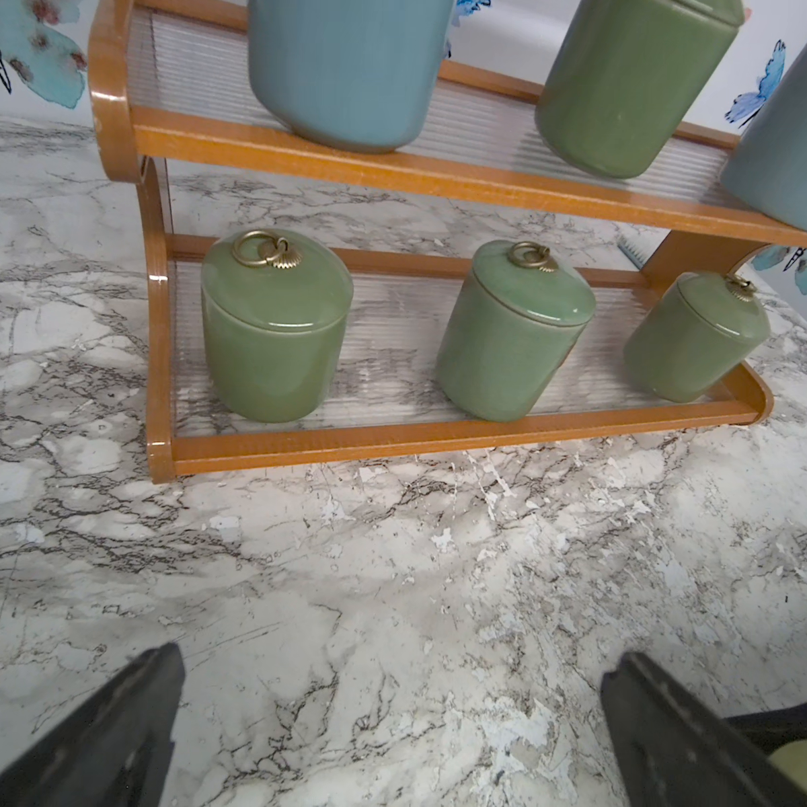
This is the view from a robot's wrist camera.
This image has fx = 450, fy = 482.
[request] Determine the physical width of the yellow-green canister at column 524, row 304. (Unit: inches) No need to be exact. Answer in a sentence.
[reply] The real-world width of the yellow-green canister at column 524, row 304 is close to 3 in.
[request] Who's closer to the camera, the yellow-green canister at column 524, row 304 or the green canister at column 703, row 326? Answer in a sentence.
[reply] In the comparison between the yellow-green canister at column 524, row 304 and the green canister at column 703, row 326, the closer to the camera is the yellow-green canister.
